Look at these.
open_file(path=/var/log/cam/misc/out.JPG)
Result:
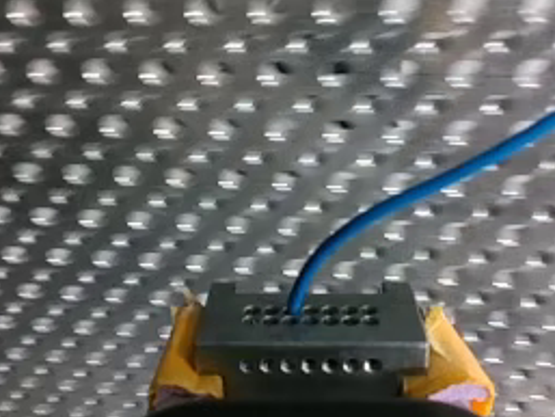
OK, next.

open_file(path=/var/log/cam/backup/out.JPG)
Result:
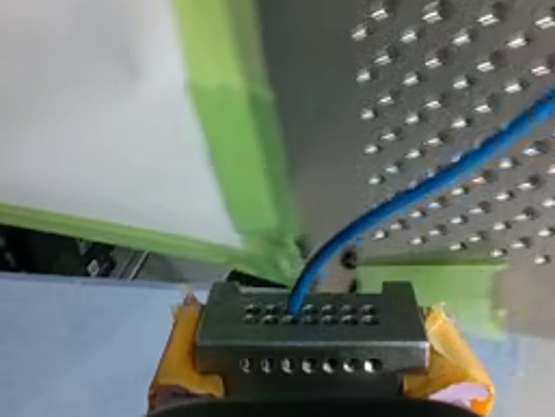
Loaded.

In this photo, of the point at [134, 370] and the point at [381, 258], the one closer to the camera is the point at [381, 258].
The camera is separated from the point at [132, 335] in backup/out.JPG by 457 mm.
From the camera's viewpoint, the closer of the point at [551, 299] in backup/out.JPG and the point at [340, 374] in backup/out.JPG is the point at [340, 374] in backup/out.JPG.
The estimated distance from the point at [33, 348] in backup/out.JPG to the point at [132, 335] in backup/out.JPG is 86 mm.
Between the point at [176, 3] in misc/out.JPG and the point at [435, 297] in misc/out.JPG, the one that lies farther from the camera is the point at [435, 297] in misc/out.JPG.
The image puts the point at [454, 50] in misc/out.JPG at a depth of 200 mm.
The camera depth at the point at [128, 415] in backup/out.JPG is 516 mm.
